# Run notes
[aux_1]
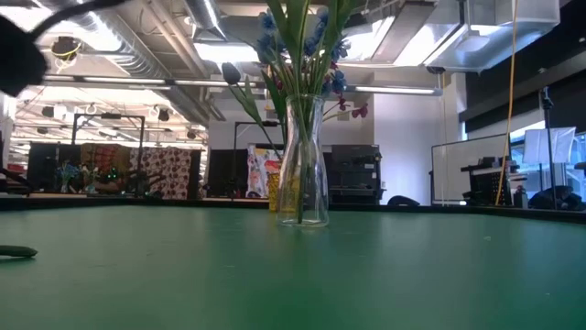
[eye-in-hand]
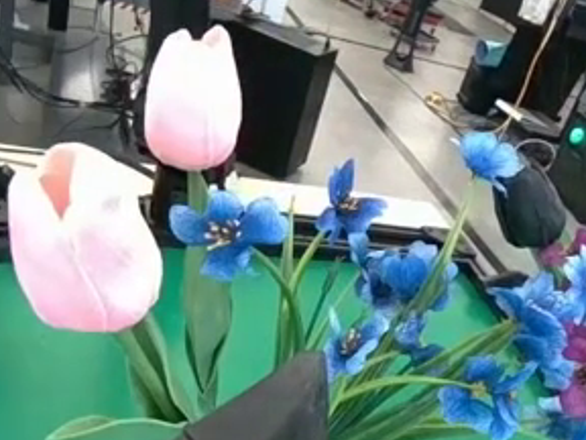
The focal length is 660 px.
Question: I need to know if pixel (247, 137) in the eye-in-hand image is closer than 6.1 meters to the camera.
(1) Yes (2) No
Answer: (1) Yes

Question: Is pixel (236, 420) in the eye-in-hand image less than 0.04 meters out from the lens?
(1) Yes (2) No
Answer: (2) No

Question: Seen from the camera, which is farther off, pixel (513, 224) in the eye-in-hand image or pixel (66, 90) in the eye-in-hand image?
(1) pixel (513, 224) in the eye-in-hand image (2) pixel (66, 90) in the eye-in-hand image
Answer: (2) pixel (66, 90) in the eye-in-hand image

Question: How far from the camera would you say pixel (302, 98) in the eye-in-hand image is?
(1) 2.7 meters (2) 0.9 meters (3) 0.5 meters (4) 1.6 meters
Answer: (1) 2.7 meters

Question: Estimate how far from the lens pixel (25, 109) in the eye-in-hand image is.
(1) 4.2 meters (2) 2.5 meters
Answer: (2) 2.5 meters

